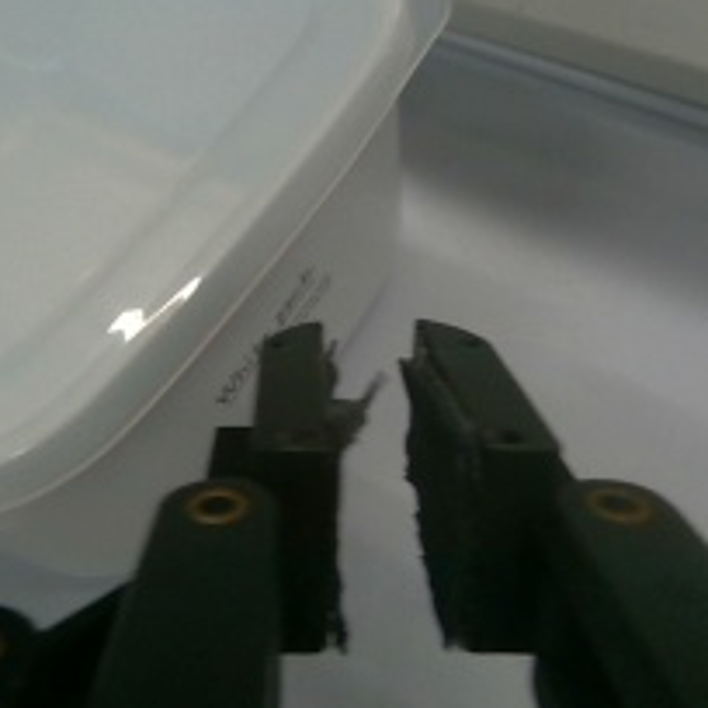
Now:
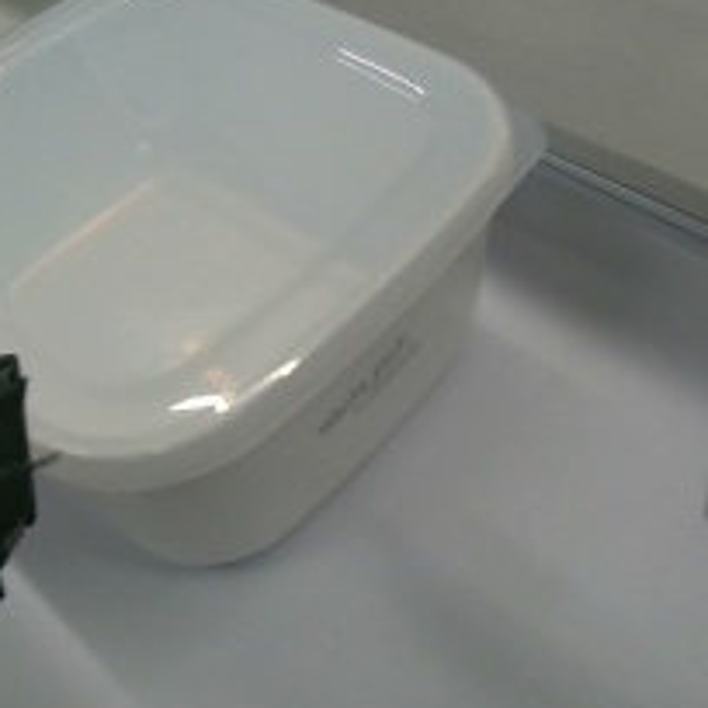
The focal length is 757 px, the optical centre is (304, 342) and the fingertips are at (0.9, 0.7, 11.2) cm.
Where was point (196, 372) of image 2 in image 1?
[46, 349]
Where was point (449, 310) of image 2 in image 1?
[362, 230]
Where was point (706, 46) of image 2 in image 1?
out of view
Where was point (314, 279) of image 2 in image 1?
[183, 205]
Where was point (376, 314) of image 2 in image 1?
[262, 242]
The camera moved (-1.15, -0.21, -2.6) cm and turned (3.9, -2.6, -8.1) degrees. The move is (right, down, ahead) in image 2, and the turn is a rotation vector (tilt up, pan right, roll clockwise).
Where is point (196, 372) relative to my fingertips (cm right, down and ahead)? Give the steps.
Match in image 1: (46, 349)
Lens distortion: small
Without the rotation = (46, 349) rotated by (-3.9, 2.6, 8.1) degrees = (81, 366)
Shift in x = 81 - 196 = -115 px
Pixels from centre = 81 - 304 = -223 px
Depth = (focal length * move right - pixels from centre * move ahead) / shift = (757 * (-1.15) - (-223) * (-2.6)) / (-115) = (-870.55 - 579.8) / (-115) = -1450.35 / (-115) = 12.6 cm
Right of the camera = (x - centre x) * depth / focal length = (196 - 304) * 12.6 / 757 = -1.8 cm
Down from the camera = (y - centre y) * depth / focal length = (372 - 342) * 12.6 / 757 = 0.5 cm
From the fingertips = (right, down, depth) - fingertips = (-1.8, 0.5, 12.6) - (0.9, 0.7, 11.2) = (-2.7, -0.2, 1.4) cm
Would closing now pinch that exact spot? maybe
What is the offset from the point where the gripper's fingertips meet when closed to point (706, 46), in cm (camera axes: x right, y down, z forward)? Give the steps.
Match in image 1: out of view, so can't triangulate
Depth by eye: about 22.3 cm
Right of the camera: about 12.0 cm
Down from the camera: about -8.8 cm
From the fingertips = (right, down, depth) - fingertips = (12.0, -8.8, 22.3) - (0.9, 0.7, 11.2) = (11.1, -9.5, 11.1) cm
Would closing now pinch that exact spot? no
